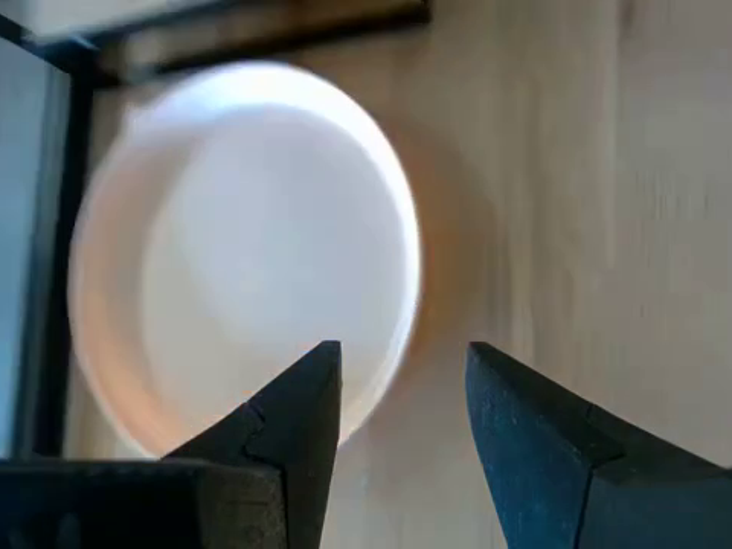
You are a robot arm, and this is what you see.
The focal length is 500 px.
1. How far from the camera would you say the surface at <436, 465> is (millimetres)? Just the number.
200
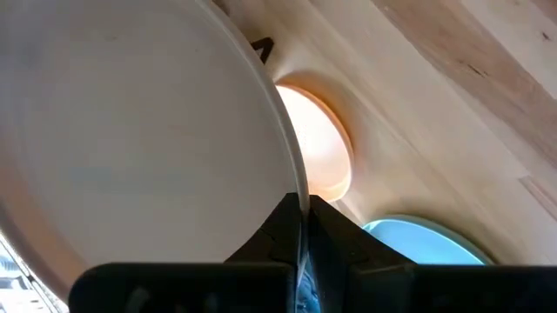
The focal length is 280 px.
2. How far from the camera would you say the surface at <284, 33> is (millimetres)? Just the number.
329
